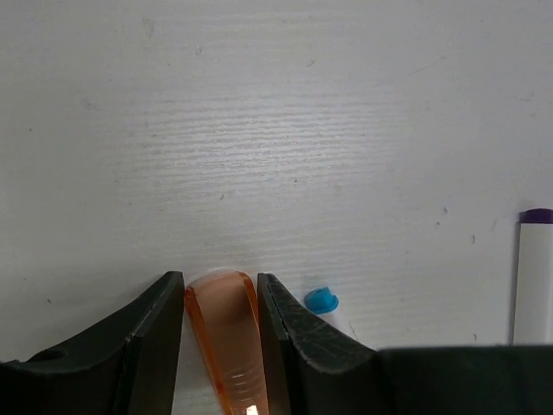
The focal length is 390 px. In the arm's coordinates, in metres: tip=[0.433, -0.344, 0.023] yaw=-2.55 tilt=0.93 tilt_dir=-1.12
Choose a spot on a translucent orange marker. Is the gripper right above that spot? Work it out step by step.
Translucent orange marker: pixel (229, 333)
Spot straight below the gripper: (217, 279)
Gap right in the image: about 0.004 m
Gap up in the image: about -0.021 m
Image right, in the arm's axes = (cos(yaw), sin(yaw)) = (cos(-2.55), sin(-2.55)) = (-0.830, -0.558)
Image up, in the arm's axes = (-sin(yaw), cos(yaw)) = (0.558, -0.830)
Move = gap right * image right + gap up * image up = 0.004 * (-0.830, -0.558) + (-0.021) * (0.558, -0.830) = (-0.015, 0.015) m
Target = tip + move = (0.433, -0.344) + (-0.015, 0.015) = (0.418, -0.329) m
Length of the move = sqrt((-0.015)^2 + 0.015^2) = 0.021 m
Lined up (within 0.02 m)? 0.021 >= 0.02, so no
